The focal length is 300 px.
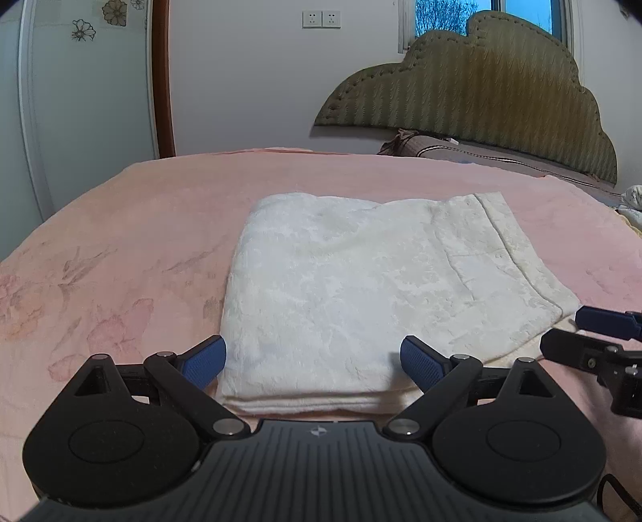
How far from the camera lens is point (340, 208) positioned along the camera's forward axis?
27.7 centimetres

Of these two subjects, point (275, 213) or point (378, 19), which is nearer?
point (275, 213)

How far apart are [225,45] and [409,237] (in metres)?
1.375

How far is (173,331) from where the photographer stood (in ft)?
0.612

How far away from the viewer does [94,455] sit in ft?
0.131

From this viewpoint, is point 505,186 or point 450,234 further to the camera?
point 505,186

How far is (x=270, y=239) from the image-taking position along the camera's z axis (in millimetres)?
230

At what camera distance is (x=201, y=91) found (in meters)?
1.174

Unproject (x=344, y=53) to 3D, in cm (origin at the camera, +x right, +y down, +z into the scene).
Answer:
(13.1, -95.8, 108.7)

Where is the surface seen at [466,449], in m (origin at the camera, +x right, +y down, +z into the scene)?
(0.032, 0.038, 0.048)

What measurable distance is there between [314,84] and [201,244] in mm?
1204

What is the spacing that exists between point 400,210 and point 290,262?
0.135 m

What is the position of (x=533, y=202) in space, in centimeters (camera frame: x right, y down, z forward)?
(42.0, -12.5, 45.5)

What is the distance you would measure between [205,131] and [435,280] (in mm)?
1405

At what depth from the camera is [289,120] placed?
1267mm

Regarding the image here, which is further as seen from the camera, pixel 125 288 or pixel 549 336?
pixel 125 288

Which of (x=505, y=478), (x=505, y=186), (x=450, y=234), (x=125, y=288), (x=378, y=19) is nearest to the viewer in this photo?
(x=505, y=478)

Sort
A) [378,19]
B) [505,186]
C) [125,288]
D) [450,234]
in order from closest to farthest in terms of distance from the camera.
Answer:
[125,288] → [450,234] → [505,186] → [378,19]

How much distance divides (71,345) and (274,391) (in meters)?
0.161

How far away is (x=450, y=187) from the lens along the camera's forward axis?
47.3 cm

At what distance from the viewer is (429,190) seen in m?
0.451

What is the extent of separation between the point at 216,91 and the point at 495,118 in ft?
4.432

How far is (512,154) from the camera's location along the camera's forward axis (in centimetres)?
123.0
